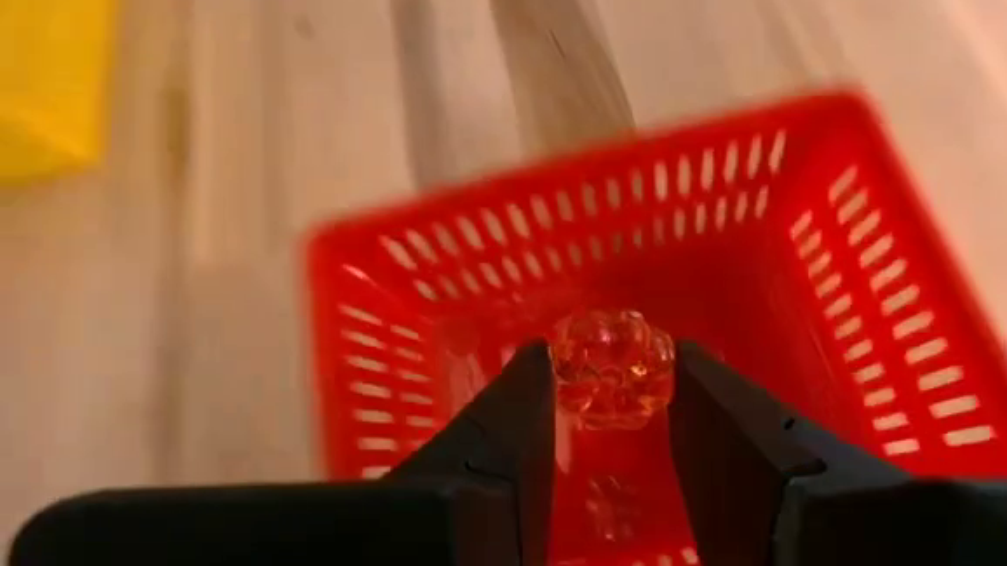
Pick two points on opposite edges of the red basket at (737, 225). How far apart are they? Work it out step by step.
Physical span ~ 15.2 cm
Opposite edges: (312, 287), (964, 285)
Span in the image = sqrt((964 - 312)**2 + (287 - 285)**2) = 652 px
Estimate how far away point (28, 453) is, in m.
0.183
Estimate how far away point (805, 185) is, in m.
0.166
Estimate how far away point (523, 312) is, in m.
0.185
